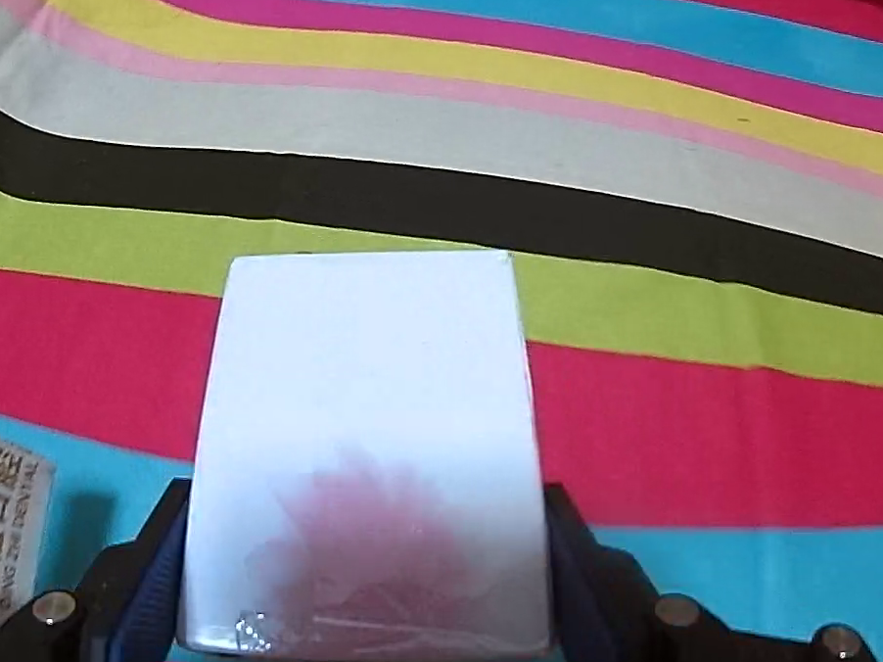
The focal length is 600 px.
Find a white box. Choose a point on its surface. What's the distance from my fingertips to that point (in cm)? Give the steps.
Where the fingertips would meet: at (372, 497), depth ≈ 12.9 cm
White box: at (367, 464), depth ≈ 10.2 cm
Forward = object depth − fingertip depth = 10.2 − 12.9 = -2.7 cm
Right of the fingertips ≈ -0.1 cm
Down from the fingertips ≈ -1.4 cm
Total distance = √(forward² + right² + down²) = √((-2.7)² + (-0.1)² + (-1.4)²) = 3.0 cm
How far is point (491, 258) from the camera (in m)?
0.124
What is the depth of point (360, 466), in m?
0.102
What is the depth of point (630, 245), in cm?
23.9
